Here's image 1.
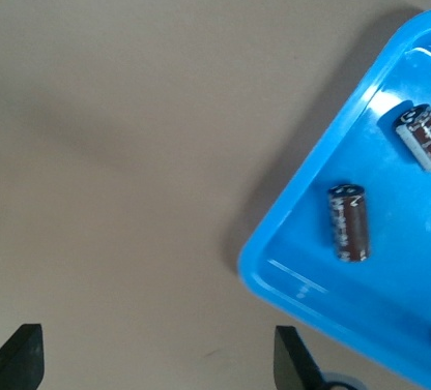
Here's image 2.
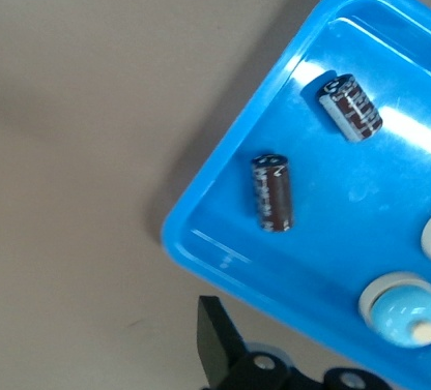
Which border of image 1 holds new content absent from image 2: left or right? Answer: Left
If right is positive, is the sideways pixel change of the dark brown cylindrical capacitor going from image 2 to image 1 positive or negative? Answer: Positive
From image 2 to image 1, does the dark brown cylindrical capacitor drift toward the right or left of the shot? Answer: Right
